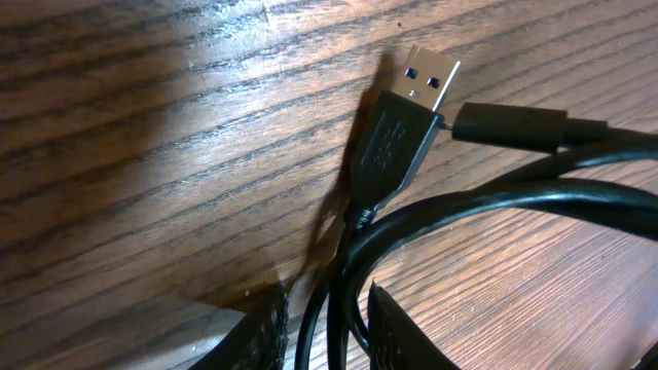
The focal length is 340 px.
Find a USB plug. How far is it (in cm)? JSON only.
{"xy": [394, 145], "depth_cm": 8.5}
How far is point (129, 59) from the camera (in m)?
0.060
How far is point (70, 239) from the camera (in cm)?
6.5
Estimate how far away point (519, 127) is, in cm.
8.0
